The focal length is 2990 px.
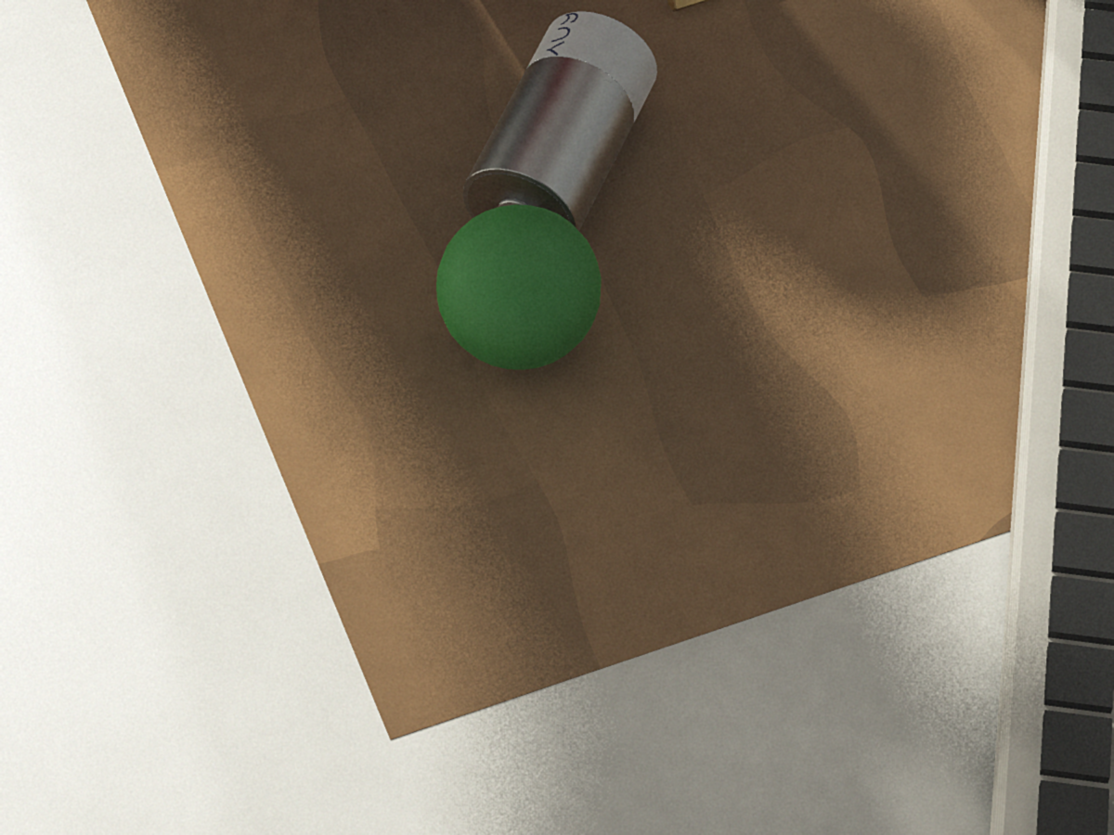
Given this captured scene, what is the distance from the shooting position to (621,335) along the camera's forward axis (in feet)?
2.604

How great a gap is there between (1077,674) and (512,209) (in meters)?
0.185

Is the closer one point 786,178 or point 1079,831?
point 1079,831

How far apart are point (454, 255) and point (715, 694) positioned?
13.1 cm

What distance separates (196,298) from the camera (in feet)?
2.624

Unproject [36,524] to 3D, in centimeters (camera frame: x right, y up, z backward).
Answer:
(-13.2, -2.7, -75.8)

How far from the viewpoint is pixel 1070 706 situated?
2.338ft

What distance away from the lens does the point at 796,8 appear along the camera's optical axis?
2.828 feet

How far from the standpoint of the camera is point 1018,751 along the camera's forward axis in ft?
2.318

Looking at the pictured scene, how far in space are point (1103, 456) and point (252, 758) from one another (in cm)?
22.5

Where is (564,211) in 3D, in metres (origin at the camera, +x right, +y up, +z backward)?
(0.002, 0.054, -0.788)

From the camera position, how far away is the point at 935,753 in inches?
28.44

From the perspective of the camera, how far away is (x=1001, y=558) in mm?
755

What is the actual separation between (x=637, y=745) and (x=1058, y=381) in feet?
0.486

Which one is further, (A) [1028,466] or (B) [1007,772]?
(A) [1028,466]

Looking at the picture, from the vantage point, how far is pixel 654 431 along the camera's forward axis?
2.545ft

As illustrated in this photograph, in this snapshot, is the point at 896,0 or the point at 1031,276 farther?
the point at 896,0
